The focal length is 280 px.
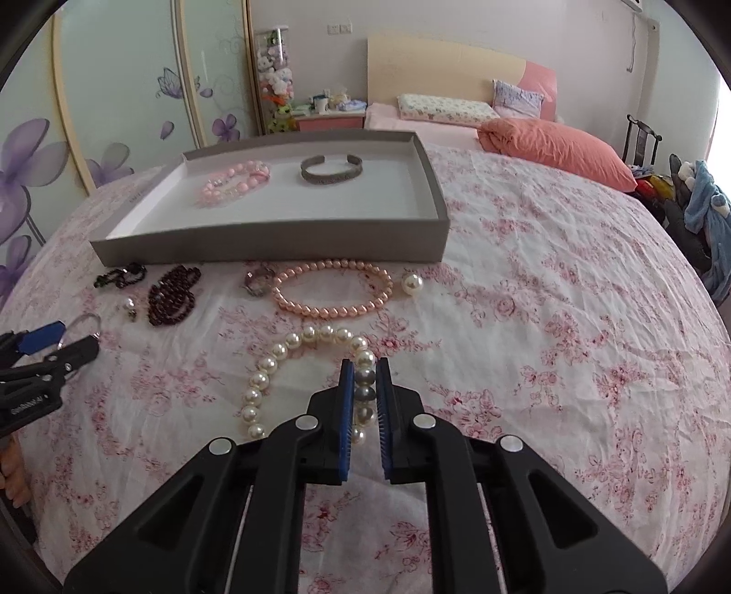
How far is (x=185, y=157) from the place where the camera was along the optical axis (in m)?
0.31

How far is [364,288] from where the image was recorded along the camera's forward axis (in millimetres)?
171

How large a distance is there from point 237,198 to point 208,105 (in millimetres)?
1591

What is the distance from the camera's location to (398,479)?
0.209 feet

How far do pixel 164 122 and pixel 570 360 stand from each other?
5.255ft

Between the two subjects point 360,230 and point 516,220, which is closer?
point 360,230

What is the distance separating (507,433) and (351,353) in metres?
0.09

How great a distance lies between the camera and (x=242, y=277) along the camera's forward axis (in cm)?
18.0

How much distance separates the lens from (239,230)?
0.17 m

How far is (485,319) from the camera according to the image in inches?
6.09

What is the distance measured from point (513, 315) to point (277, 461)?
151 millimetres

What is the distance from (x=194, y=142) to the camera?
3.891 feet

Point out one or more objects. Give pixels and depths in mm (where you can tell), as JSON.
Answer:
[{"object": "shallow grey tray", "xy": [274, 240], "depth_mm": 172}, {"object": "single large pearl", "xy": [413, 284], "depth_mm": 165}, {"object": "small ring", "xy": [258, 280]}, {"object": "pink bead bracelet", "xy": [232, 181]}, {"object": "white pearl bracelet", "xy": [292, 365]}, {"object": "metal cuff", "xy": [331, 171], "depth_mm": 281}]

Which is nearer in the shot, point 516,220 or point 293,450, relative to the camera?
point 293,450

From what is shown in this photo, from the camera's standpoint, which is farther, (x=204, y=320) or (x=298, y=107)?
(x=298, y=107)

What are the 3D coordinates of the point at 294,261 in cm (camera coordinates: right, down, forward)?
(-4.8, -2.4, 18.8)

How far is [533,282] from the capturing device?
173 mm

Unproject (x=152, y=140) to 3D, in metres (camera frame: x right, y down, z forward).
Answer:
(-0.976, -0.715, 0.865)
